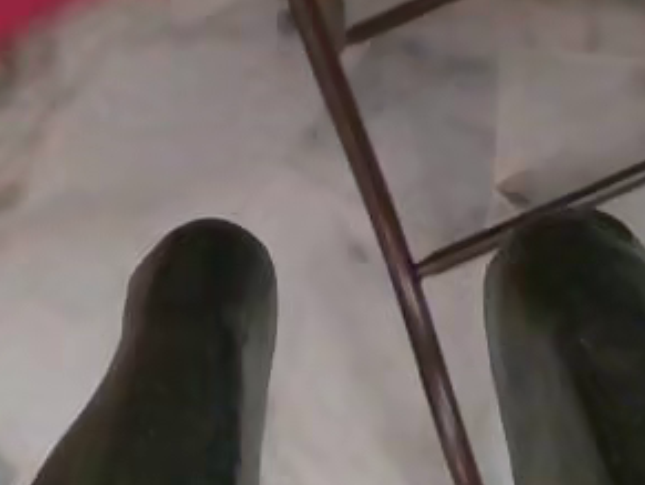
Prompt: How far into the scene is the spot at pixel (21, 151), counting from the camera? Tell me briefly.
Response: 1073 mm or so.

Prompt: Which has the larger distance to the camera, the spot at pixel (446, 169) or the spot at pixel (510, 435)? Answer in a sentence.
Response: The spot at pixel (446, 169) is further.

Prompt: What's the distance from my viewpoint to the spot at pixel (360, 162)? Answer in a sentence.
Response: Its depth is about 691 mm.

